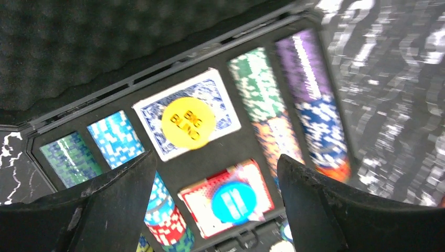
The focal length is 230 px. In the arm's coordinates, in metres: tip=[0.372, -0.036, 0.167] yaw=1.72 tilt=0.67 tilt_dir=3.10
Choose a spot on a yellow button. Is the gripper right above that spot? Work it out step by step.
Yellow button: pixel (188, 125)
Going straight down, the gripper lands at: (205, 130)
Gap right in the picture: about -0.017 m
Gap up in the picture: about 0.005 m
Picture right, in the arm's axes = (cos(yaw), sin(yaw)) = (cos(1.72), sin(1.72)) = (-0.149, 0.989)
Picture up, in the arm's axes = (-sin(yaw), cos(yaw)) = (-0.989, -0.149)
Move = gap right * picture right + gap up * picture up = -0.017 * (-0.149, 0.989) + 0.005 * (-0.989, -0.149) = (-0.002, -0.018) m
New position = tip + move = (0.372, -0.036) + (-0.002, -0.018) = (0.370, -0.054) m
Length of the move = sqrt((-0.002)^2 + (-0.018)^2) = 0.018 m
Lined up (within 0.02 m)? 0.018 < 0.02, so yes
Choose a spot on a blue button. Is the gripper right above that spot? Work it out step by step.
Blue button: pixel (231, 198)
Going straight down, the gripper lands at: (205, 130)
Gap right in the picture: about 0.026 m
Gap up in the picture: about -0.075 m
Picture right, in the arm's axes = (cos(yaw), sin(yaw)) = (cos(1.72), sin(1.72)) = (-0.149, 0.989)
Picture up, in the arm's axes = (-sin(yaw), cos(yaw)) = (-0.989, -0.149)
Move = gap right * picture right + gap up * picture up = 0.026 * (-0.149, 0.989) + (-0.075) * (-0.989, -0.149) = (0.070, 0.037) m
New position = tip + move = (0.372, -0.036) + (0.070, 0.037) = (0.442, 0.001) m
Length of the move = sqrt(0.070^2 + 0.037^2) = 0.079 m
Lined up (within 0.02 m)? 0.079 >= 0.02, so no
